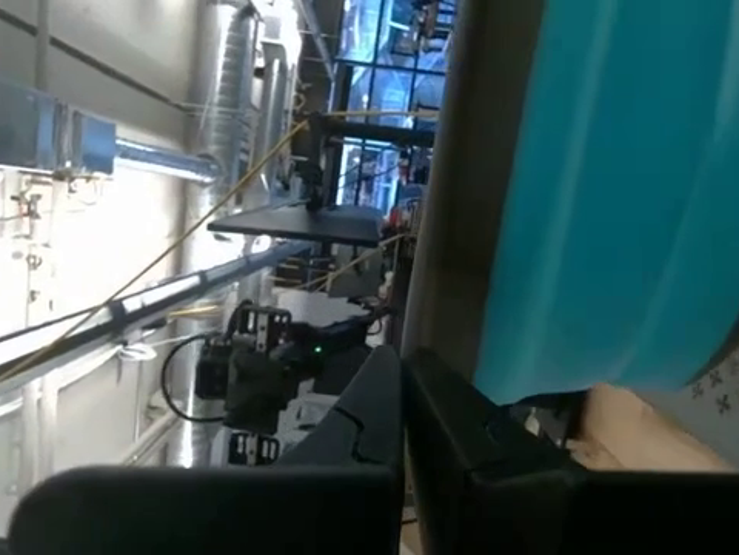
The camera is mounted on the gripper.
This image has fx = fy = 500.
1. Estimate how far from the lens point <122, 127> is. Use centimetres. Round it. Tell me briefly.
The range from the camera to point <122, 127> is 346 cm.
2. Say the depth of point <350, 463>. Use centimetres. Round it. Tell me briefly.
Along the camera's viewing axis, point <350, 463> is 6 cm out.
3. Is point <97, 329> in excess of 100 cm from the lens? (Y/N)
Y
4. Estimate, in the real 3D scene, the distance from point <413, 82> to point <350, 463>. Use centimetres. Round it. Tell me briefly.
Straight-line distance, point <413, 82> to point <350, 463>: 572 cm.
